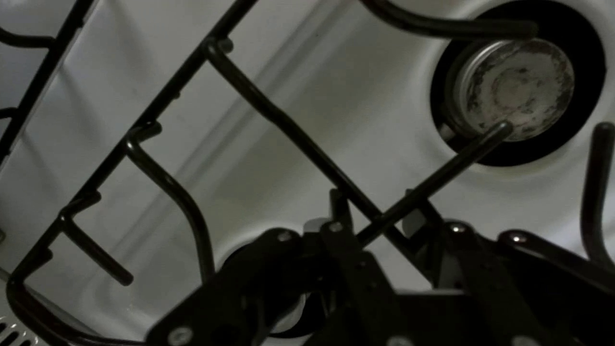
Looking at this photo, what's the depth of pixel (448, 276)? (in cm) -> It's roughly 11.0 cm from the lens.
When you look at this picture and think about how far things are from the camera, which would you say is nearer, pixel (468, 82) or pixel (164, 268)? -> That would be pixel (468, 82).
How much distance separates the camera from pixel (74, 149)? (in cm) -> It's 23.4 cm away.
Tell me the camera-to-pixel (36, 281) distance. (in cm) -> Somewhere near 28.2 cm.
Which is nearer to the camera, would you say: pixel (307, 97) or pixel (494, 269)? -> Pixel (494, 269) is closest.
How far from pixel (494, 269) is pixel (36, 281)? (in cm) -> It comes to 33.2 cm.
